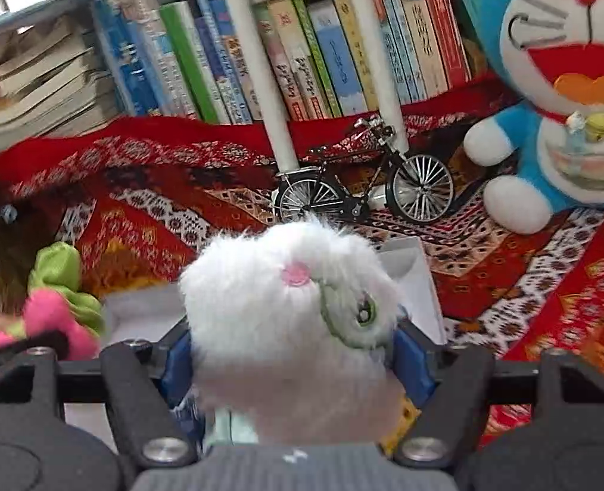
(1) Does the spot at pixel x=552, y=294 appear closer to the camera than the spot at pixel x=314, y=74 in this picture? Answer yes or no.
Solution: yes
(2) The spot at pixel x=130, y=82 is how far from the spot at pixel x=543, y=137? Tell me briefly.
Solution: Close to 395mm.
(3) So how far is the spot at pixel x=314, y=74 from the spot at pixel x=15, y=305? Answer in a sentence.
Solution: It's about 375mm.
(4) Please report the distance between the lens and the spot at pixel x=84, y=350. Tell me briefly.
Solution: 206mm, roughly.
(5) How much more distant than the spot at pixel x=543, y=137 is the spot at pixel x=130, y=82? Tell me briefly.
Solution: Approximately 111mm.
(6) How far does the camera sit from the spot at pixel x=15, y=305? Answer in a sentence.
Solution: The spot at pixel x=15, y=305 sits about 359mm away.
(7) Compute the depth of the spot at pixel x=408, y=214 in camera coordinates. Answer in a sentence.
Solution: I'd estimate 394mm.
